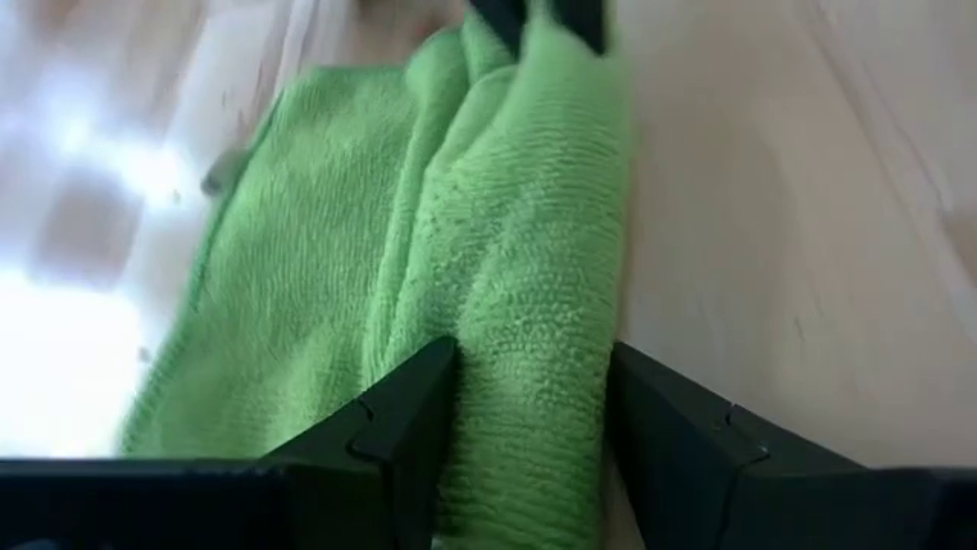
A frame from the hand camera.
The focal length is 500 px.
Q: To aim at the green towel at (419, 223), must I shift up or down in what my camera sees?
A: Up.
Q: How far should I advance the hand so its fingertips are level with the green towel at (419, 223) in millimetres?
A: 21 millimetres forward.
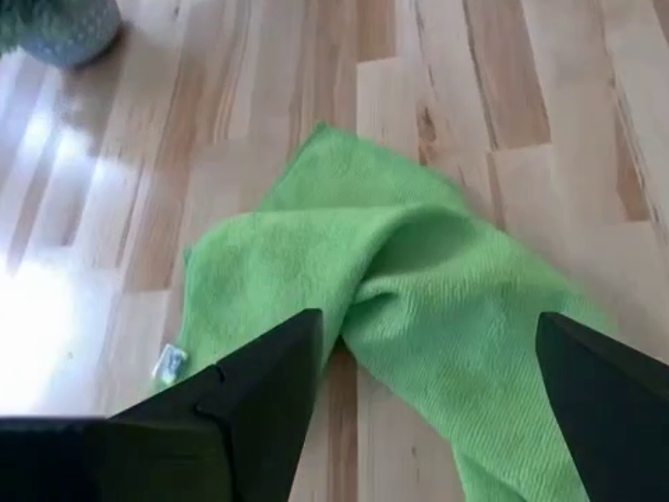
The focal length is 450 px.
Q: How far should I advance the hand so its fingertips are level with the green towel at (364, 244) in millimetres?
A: 134 millimetres forward.
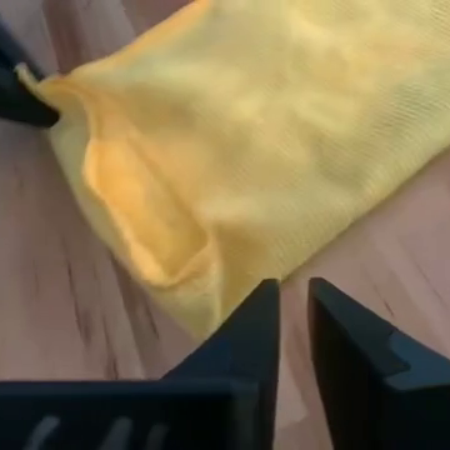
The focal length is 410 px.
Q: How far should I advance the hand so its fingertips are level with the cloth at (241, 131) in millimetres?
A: 63 millimetres forward.
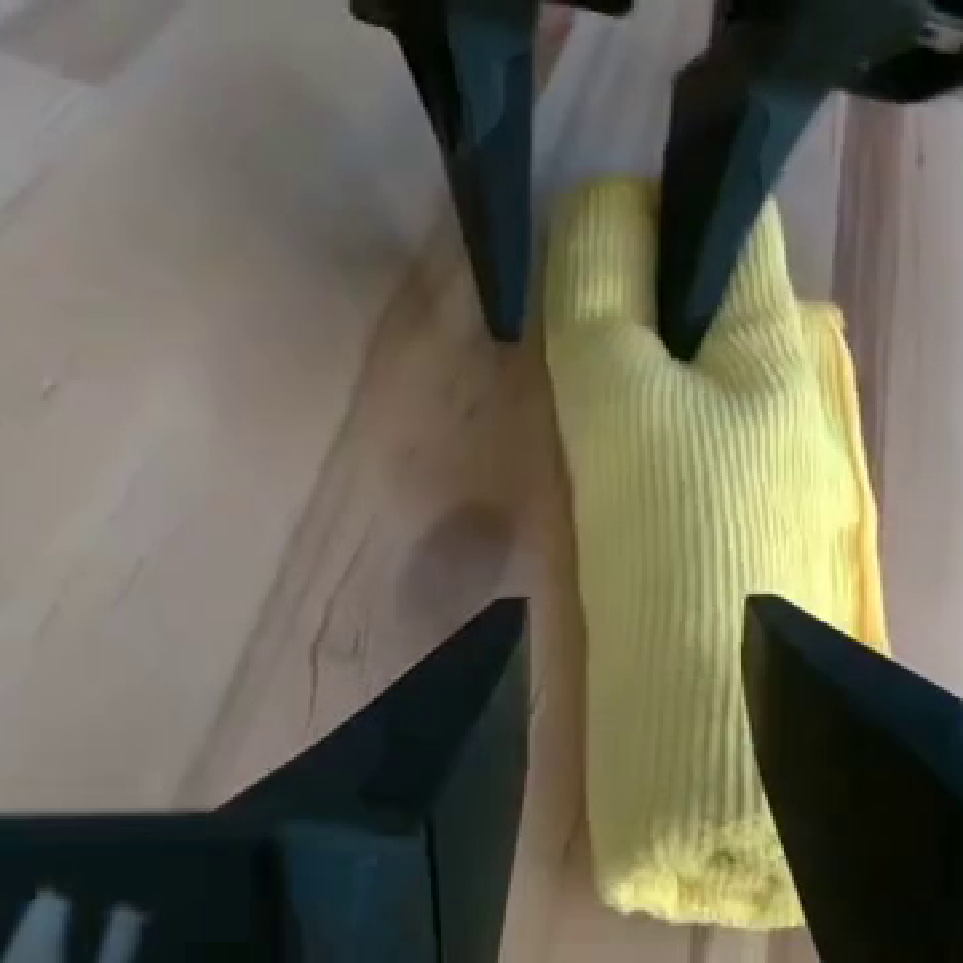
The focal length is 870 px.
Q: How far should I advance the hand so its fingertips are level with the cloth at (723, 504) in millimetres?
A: 46 millimetres forward.
